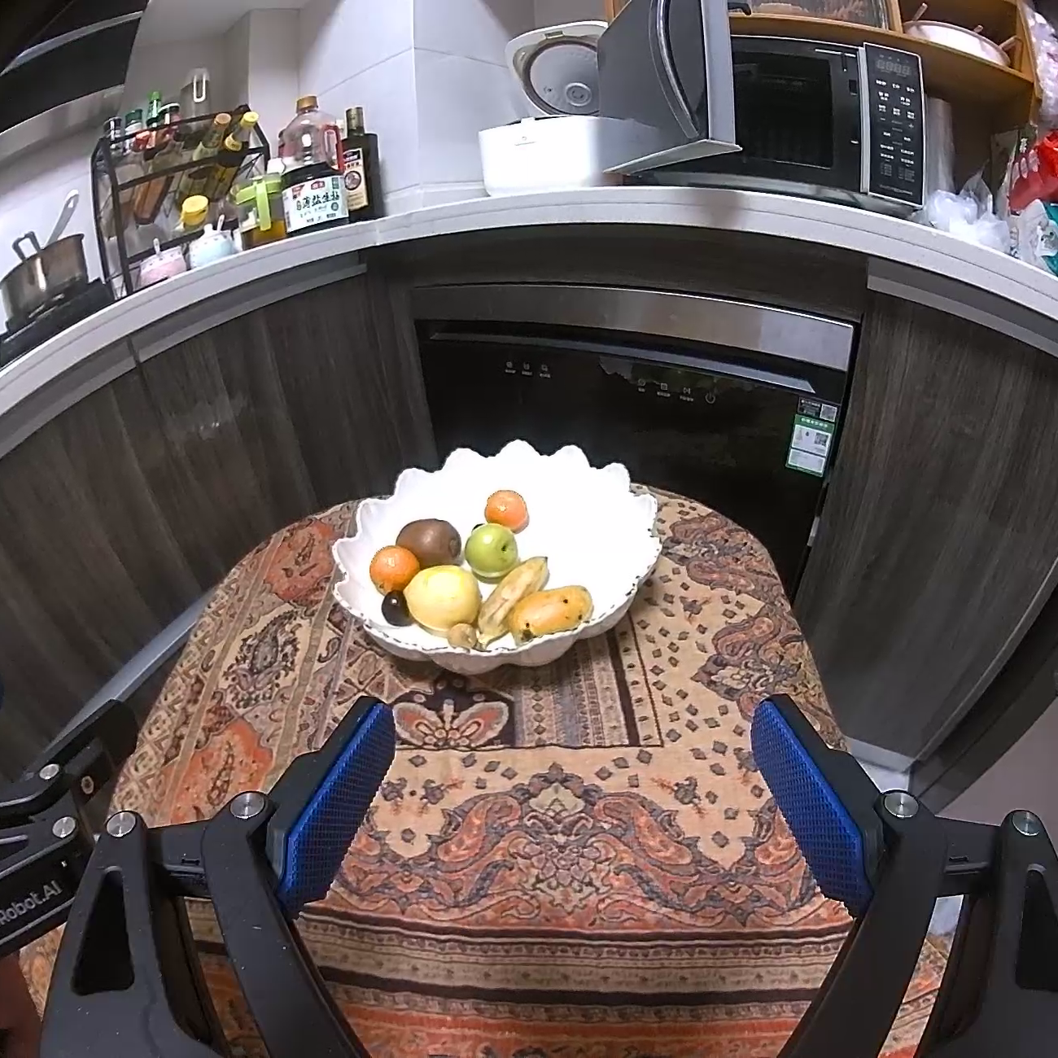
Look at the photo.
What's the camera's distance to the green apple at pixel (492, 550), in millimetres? Roughly 440 millimetres from the viewpoint.
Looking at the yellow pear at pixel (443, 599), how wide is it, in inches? Roughly 2.4 inches.
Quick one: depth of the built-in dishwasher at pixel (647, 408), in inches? 22.8 inches.
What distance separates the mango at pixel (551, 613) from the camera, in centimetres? Approximately 37.3 centimetres.
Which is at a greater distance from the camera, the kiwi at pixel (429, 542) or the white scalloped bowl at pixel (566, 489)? Looks like the white scalloped bowl.
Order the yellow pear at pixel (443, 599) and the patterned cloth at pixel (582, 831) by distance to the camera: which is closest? The patterned cloth is nearer the lens.
